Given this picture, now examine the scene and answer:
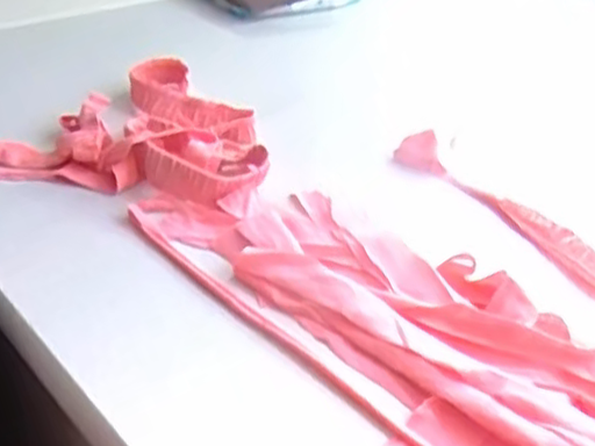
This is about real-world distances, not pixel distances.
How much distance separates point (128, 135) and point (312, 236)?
0.497ft

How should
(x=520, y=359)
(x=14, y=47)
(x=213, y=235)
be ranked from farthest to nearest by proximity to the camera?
(x=14, y=47) → (x=213, y=235) → (x=520, y=359)

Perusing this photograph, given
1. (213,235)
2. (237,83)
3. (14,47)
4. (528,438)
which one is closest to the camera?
(528,438)

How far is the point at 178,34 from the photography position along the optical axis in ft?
2.710

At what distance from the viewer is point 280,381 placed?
41.3cm

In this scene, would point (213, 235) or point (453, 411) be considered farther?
point (213, 235)

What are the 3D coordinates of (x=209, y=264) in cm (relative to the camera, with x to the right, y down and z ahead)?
(-5.5, 2.6, 47.1)

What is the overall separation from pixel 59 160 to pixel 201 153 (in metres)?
0.104

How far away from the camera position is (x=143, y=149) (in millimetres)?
516

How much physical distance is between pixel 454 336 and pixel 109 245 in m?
0.234

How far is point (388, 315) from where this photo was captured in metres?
0.432

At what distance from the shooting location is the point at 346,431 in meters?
0.378

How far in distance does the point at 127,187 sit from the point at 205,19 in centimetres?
36.4

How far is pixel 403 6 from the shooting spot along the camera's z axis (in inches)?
35.91

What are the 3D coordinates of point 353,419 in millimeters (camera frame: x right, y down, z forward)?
(28, 99, 382)

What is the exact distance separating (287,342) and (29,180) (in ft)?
0.779

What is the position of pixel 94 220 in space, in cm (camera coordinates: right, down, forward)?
(-13.8, -0.2, 51.2)

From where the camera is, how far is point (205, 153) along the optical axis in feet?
1.757

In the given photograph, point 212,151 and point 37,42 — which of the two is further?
point 37,42

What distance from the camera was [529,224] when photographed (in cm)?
53.7

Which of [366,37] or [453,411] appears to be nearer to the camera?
[453,411]

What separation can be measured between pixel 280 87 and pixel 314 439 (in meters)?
0.620

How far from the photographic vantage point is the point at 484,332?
0.424 m
